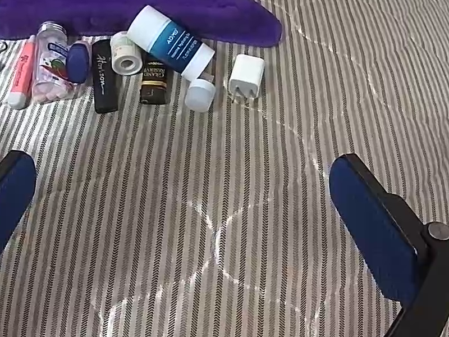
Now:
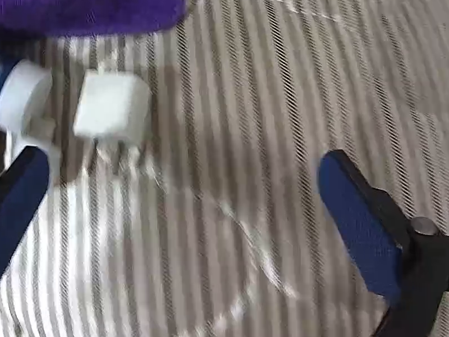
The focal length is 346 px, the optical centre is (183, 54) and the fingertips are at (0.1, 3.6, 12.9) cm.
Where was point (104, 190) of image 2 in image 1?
[234, 115]
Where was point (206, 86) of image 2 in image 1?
[288, 76]
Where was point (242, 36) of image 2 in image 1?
[306, 57]
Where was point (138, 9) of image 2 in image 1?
[260, 33]
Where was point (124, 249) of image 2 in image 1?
[244, 145]
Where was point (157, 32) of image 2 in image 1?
[265, 47]
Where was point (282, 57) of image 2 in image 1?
[325, 71]
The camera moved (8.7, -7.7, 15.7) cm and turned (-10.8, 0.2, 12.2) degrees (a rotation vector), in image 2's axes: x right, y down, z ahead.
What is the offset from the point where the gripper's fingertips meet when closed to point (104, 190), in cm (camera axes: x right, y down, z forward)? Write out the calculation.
Match in image 1: (234, 115)
Lens distortion: large, but it mostly cancels out here
With the camera's turn undone = (234, 115) rotated by (10.8, -0.2, -12.2) degrees = (237, 38)
Disparity in y = 38 - 190 = -152 px
Pixels from centre = 38 - 54 = -16 px
Depth = (focal length * move down - pixels from centre * move ahead) / disparity = (346 * (-7.7) - (-16) * 15.7) / (-152) = (-2664.2 - (-251.2)) / (-152) = -2413 / (-152) = 15.9 cm
Right of the camera ≈ -3.9 cm
Down from the camera ≈ 6.7 cm
Offset = (right, down, depth) - fingertips = (-3.9, 6.7, 15.9) - (0.1, 3.6, 12.9) = (-4.0, 3.1, 3.0) cm
Between the fingers? no
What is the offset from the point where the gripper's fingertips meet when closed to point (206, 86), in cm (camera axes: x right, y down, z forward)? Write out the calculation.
Match in image 1: (288, 76)
Lens distortion: small
With the camera's turn undone = (288, 76) rotated by (10.8, -0.2, -12.2) degrees = (283, -12)
Disparity in y = -12 - 86 = -98 px
Pixels from centre = -12 - 54 = -66 px
Depth = (focal length * move down - pixels from centre * move ahead) / disparity = (346 * (-7.7) - (-66) * 15.7) / (-98) = (-2664.2 - (-1036.2)) / (-98) = -1628 / (-98) = 16.6 cm
Right of the camera = (x - centre x) * depth / focal length = (206 - 183) * 16.6 / 346 = 1.1 cm
Down from the camera = (y - centre y) * depth / focal length = (86 - 54) * 16.6 / 346 = 1.5 cm
Offset = (right, down, depth) - fingertips = (1.1, 1.5, 16.6) - (0.1, 3.6, 12.9) = (1.0, -2.1, 3.7) cm
Between the fingers? no
